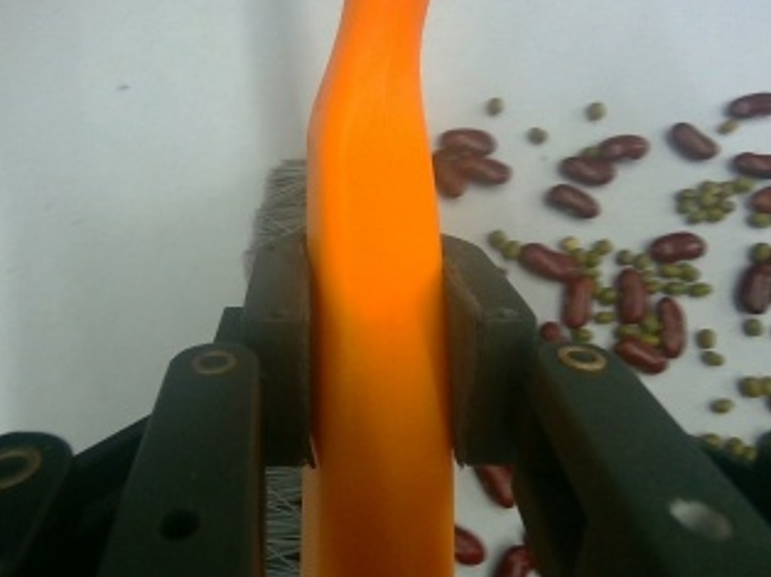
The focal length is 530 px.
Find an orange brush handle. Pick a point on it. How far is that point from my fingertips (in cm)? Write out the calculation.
Where the fingertips would meet: at (367, 325), depth ≈ 11.2 cm
Orange brush handle: at (379, 487), depth ≈ 8.3 cm
Ahead = object depth − fingertip depth = 8.3 − 11.2 = -2.9 cm
Right of the fingertips ≈ 0.0 cm
Down from the fingertips ≈ 2.3 cm
Distance = √(ahead² + right² + down²) = √((-2.9)² + 0.0² + 2.3²) = 3.7 cm
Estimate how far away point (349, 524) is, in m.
0.084
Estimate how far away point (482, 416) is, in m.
0.081
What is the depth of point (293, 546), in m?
0.119
